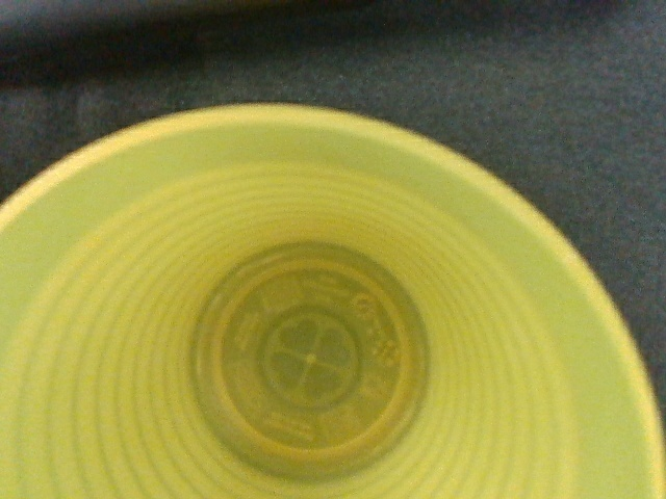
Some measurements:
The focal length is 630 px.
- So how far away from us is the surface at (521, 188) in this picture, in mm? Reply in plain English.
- Along the camera's viewing axis, the surface at (521, 188) is 146 mm out.
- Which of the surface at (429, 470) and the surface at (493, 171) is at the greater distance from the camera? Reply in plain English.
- For the surface at (429, 470) versus the surface at (493, 171), the deeper object is the surface at (493, 171).
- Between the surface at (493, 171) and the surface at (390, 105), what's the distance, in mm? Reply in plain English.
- Going straight from the surface at (493, 171) to the surface at (390, 105) covers 28 mm.
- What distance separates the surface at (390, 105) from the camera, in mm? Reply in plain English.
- Relative to the camera, the surface at (390, 105) sits at a depth of 146 mm.
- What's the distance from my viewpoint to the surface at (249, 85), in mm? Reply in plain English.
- In this image, the depth of the surface at (249, 85) is roughly 146 mm.
